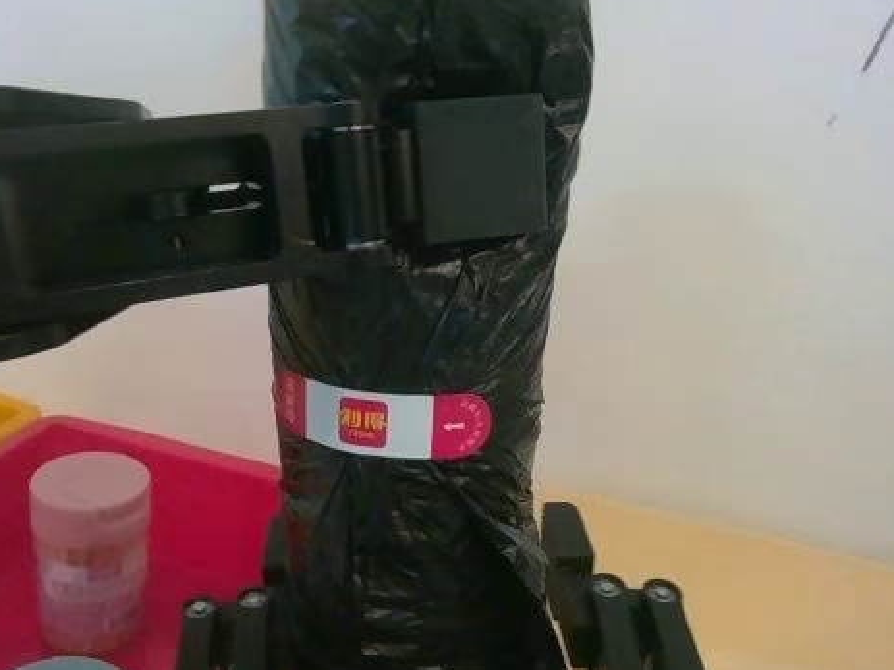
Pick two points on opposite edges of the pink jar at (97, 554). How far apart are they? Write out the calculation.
Actual span ≈ 4.5 cm
Edges: (35, 554), (145, 554)
Span in the image = 145 - 35 = 110 px
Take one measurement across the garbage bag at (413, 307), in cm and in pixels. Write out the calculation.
Actual span ≈ 4.0 cm
Edges: (271, 307), (549, 307)
Span in the image = 549 - 271 = 278 px
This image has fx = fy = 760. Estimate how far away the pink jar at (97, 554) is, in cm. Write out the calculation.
Depth = focal length * actual span / span in the image = 760 * 4.5 / 110 = 31.1 cm
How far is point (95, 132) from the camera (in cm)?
7.3
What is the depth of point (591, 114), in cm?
39.2
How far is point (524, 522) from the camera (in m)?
0.134
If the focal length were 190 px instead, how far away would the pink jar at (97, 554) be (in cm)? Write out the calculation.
Depth = focal length * actual span / span in the image = 190 * 4.5 / 110 = 7.8 cm
